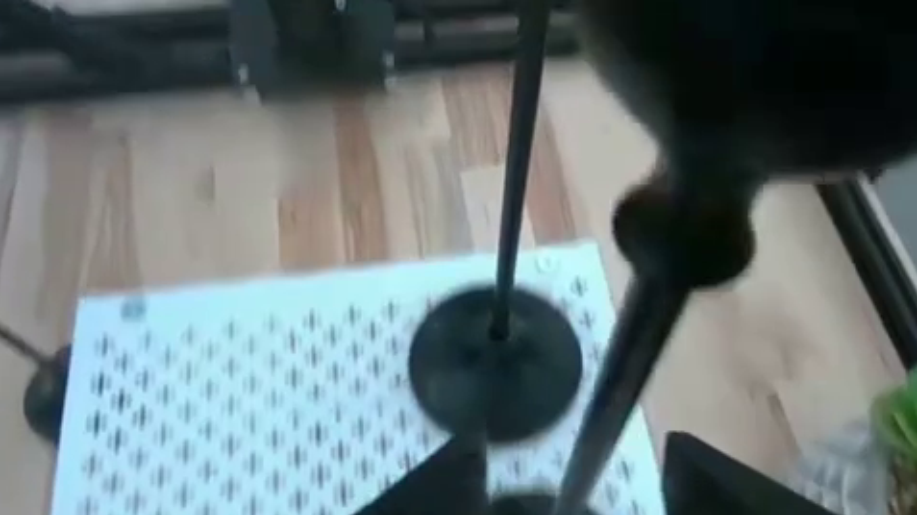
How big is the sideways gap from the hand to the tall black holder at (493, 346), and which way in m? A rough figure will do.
0.02 metres to the left
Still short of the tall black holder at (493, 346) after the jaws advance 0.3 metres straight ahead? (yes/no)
no
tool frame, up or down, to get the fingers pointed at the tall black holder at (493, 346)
down
